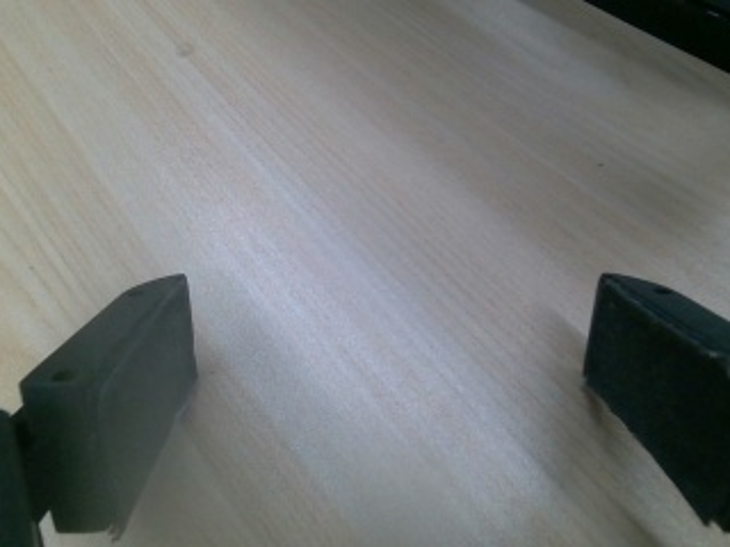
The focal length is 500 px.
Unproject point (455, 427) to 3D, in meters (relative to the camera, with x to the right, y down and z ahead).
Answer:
(0.017, 0.030, 0.098)

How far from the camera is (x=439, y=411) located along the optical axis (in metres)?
0.099

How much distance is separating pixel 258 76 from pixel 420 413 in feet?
0.347

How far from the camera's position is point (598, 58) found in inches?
5.88

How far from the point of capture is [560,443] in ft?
0.317

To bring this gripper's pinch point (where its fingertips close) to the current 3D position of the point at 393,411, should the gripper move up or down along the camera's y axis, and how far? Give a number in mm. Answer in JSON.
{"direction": "down", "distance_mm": 21}

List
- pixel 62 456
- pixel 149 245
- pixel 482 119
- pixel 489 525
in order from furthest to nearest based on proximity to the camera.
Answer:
pixel 482 119 > pixel 149 245 > pixel 489 525 > pixel 62 456

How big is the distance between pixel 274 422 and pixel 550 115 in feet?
0.356

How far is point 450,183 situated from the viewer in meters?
0.126

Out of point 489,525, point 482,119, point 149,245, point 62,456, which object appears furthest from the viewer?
point 482,119

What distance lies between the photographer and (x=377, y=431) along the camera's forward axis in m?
0.097

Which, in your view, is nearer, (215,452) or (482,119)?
(215,452)

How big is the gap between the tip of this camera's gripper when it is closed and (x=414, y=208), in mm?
26

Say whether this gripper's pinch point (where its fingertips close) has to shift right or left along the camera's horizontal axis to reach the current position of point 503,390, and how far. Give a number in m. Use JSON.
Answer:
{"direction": "right", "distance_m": 0.023}

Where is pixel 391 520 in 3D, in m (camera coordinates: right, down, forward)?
(0.005, 0.045, 0.089)

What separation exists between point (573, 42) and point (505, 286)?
3.54 inches

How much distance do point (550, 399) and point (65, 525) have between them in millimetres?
85

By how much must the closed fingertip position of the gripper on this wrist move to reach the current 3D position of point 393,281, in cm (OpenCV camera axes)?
(0.2, -0.5, 0.0)

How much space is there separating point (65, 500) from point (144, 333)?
2.3 centimetres

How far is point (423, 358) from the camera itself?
0.104 metres

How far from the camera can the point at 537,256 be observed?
116 mm

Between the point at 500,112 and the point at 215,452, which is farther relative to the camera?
the point at 500,112

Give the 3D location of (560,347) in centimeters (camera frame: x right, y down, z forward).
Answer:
(4.1, 1.6, 10.6)

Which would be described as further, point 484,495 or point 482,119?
point 482,119

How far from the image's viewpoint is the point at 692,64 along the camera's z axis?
0.149m

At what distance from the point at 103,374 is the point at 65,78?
0.122 meters

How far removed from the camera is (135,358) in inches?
2.67
